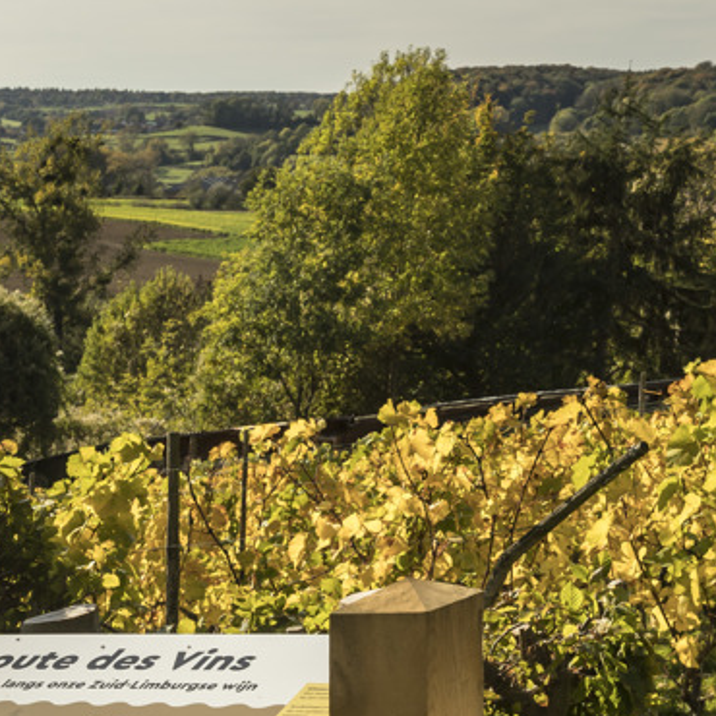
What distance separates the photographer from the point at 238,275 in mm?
35814

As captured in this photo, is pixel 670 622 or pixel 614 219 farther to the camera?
pixel 614 219

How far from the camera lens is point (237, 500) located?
621 cm

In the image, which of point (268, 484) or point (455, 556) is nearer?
point (455, 556)

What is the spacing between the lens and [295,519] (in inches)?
228

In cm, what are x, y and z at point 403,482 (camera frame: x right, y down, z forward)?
(15, 41, 504)

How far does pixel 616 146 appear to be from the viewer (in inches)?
1529

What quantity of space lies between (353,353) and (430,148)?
5997mm

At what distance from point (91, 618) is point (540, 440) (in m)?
2.70

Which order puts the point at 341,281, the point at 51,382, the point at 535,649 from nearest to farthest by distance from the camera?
the point at 535,649, the point at 51,382, the point at 341,281

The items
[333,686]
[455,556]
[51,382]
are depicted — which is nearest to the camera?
[333,686]

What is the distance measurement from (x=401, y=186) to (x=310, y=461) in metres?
31.2

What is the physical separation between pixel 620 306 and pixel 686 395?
31.5 metres

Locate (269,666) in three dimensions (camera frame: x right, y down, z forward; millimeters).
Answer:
(-138, 488, 2421)

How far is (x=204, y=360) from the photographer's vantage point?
118ft

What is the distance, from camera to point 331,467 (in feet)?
20.5

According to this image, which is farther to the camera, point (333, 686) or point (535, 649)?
point (535, 649)

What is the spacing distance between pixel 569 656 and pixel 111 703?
892mm

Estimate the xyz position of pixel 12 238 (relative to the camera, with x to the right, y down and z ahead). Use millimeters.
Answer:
(-10570, -3659, 47271)

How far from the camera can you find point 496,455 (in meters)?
5.66

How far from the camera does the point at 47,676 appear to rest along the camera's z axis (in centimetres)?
255

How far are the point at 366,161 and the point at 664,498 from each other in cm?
3365

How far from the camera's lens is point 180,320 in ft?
160
